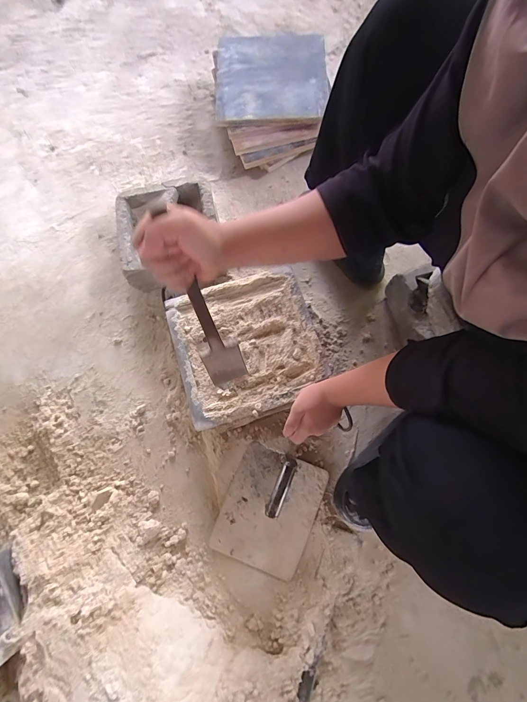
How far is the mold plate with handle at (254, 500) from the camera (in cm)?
57.2
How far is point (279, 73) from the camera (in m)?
0.726
